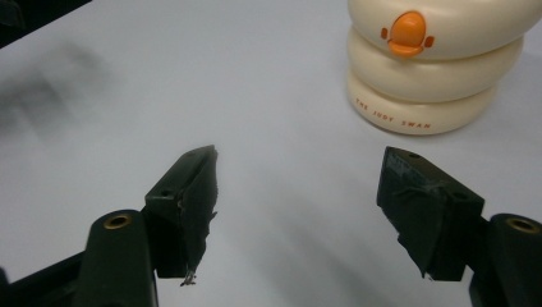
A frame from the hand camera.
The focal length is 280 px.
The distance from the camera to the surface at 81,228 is 8.5 inches.
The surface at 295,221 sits 7.3 inches from the camera.
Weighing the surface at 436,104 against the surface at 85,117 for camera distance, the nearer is the surface at 436,104.
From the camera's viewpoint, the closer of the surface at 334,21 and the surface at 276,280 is the surface at 276,280.
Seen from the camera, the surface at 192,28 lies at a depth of 14.2 inches.
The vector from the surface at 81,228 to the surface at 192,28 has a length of 10.6 inches.
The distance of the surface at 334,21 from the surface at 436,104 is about 7.2 inches.
